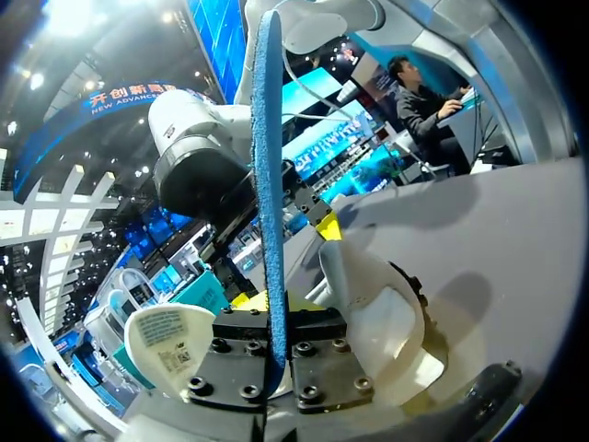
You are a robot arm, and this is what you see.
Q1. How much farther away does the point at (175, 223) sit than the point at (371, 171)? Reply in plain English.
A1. The additional distance from the camera to the point at (175, 223), beyond the point at (371, 171), is 3.35 m.

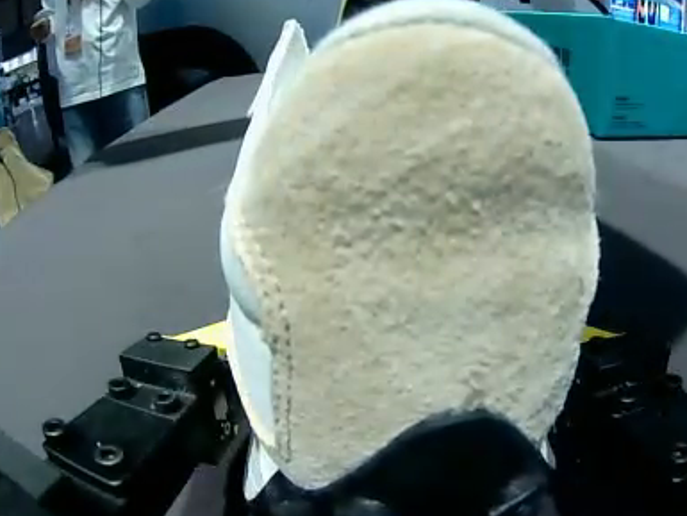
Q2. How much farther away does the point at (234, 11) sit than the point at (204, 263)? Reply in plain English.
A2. The additional distance from the camera to the point at (234, 11), beyond the point at (204, 263), is 1.85 m.

